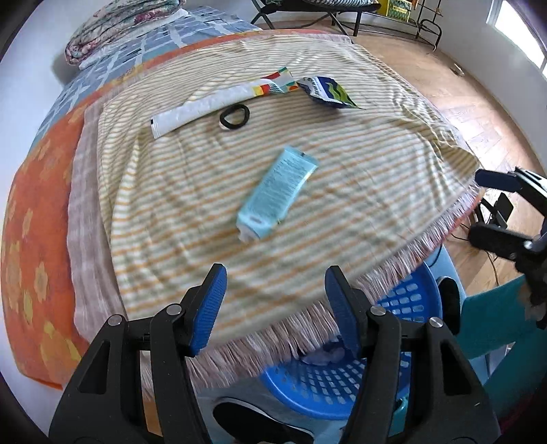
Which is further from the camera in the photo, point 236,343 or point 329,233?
point 329,233

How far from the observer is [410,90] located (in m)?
0.306

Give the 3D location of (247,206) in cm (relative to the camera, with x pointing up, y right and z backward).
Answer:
(0.8, -2.3, -18.3)

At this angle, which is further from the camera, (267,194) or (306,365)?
(306,365)

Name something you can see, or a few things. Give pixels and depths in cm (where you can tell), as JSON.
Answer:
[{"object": "blue-green snack wrapper", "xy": [328, 92], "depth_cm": 24.1}, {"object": "black hair band", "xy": [234, 117]}, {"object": "striped blanket", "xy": [342, 164], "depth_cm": 21.1}, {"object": "wooden floor", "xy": [444, 79]}, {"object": "orange flowered cover", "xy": [31, 239]}, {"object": "light-blue tube", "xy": [277, 195], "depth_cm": 18.5}]

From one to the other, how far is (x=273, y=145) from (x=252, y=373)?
0.737ft

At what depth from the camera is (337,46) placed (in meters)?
0.360

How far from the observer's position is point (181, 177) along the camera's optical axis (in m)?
0.202

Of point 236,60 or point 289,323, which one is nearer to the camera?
point 289,323

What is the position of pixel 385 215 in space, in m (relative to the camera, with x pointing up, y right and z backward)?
(0.000, 0.112, -0.192)

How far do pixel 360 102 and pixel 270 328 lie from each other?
12.23 inches

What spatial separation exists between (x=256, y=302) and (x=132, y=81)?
450mm

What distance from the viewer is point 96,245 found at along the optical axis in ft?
0.560

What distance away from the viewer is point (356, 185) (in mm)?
203

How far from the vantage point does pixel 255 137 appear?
0.735 feet

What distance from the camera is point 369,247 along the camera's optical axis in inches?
7.04

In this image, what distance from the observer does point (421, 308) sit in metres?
0.230

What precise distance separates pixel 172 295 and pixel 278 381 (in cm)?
16.0
